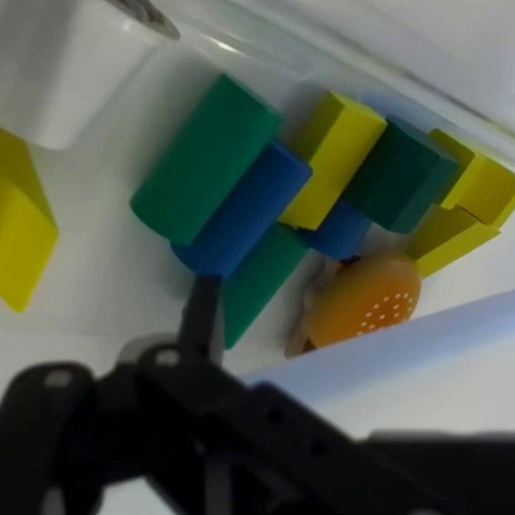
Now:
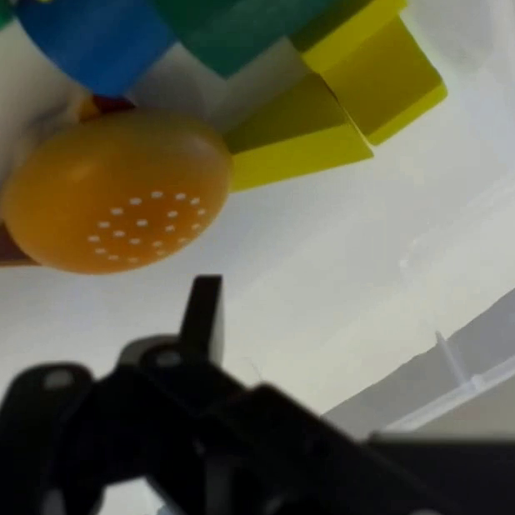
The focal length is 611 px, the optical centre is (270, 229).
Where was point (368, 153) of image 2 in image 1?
[496, 232]
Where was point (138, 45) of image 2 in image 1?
[358, 230]
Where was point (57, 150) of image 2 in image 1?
[329, 293]
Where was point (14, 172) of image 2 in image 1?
[307, 311]
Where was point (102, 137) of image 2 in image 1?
[350, 278]
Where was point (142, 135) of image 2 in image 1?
[369, 270]
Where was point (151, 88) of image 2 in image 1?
[361, 243]
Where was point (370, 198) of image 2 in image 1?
[514, 251]
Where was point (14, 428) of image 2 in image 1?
on the gripper
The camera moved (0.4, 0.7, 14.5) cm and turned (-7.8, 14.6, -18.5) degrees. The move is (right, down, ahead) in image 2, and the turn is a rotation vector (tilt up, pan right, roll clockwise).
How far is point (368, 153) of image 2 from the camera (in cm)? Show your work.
Same point in image 1: (496, 232)
Lens distortion: small
Without the rotation = (496, 232) rotated by (7.8, -14.6, 18.5) degrees = (335, 195)
Shift in y = 195 - 153 = 42 px
Pixels from centre = 195 - 229 = -34 px
Depth = (focal length * move down - pixels from centre * move ahead) / shift = (611 * 0.7 - (-34) * 14.5) / 42 = (427.7 - (-493)) / 42 = 920.7 / 42 = 21.9 cm
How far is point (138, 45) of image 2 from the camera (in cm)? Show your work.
Same point in image 1: (358, 230)
Lens distortion: small
Without the rotation = (358, 230) rotated by (7.8, -14.6, 18.5) degrees = (213, 150)
Shift in y = 150 - 45 = 105 px
Pixels from centre = 150 - 229 = -79 px
Depth = (focal length * move down - pixels from centre * move ahead) / shift = (611 * 0.7 - (-79) * 14.5) / 105 = (427.7 - (-1145.5)) / 105 = 1573.2 / 105 = 15.0 cm
